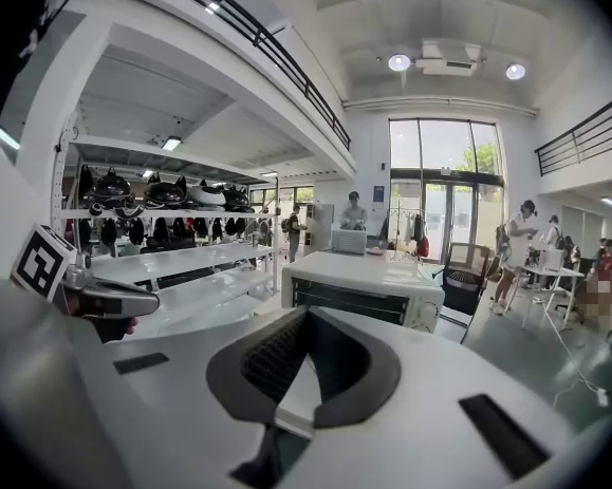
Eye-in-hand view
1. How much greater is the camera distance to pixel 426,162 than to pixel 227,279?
Just about 1.64m.
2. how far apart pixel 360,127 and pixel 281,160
Best guess: 2.99m.
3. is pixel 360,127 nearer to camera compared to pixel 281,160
No
